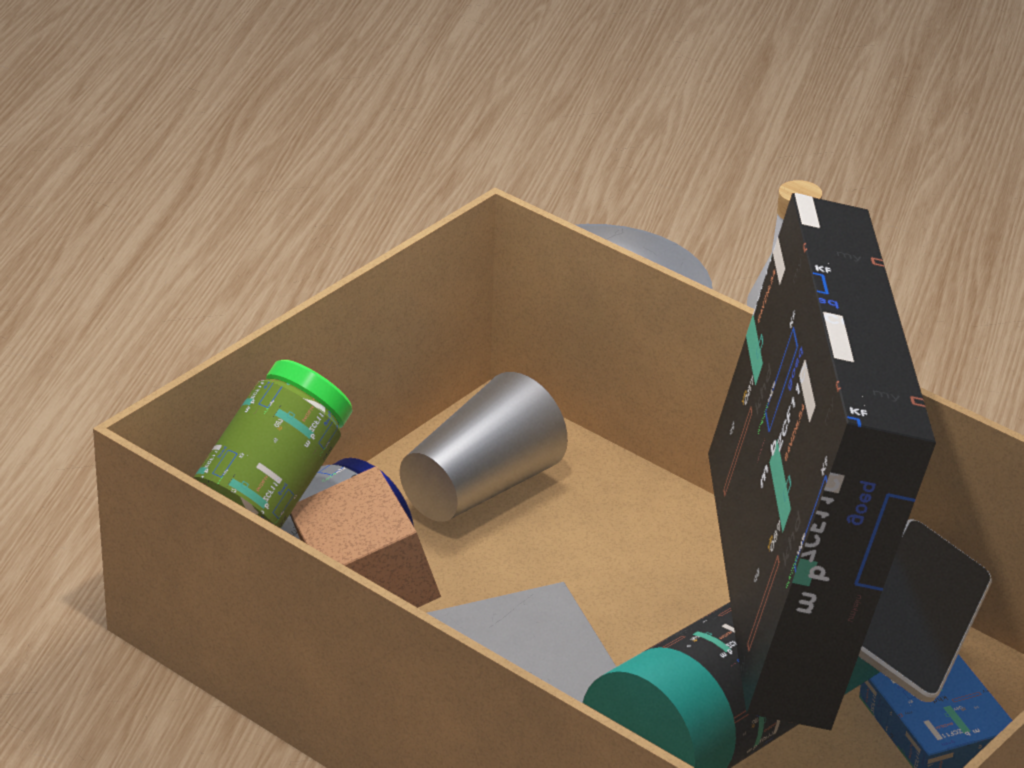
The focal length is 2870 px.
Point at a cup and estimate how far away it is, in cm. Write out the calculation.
Pixel: (485, 448)
Edges: (402, 484), (556, 404)
Apparent size = sqrt((556 - 402)^2 + (484 - 404)^2) = 174 px
True size: about 12.5 cm
Depth = focal length * true size / apparent size = 2870 * 12.5 / 174 = 206.2 cm
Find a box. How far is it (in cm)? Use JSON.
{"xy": [939, 720], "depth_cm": 185.7}
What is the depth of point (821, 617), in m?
1.640
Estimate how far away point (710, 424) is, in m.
2.055
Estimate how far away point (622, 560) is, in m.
2.021
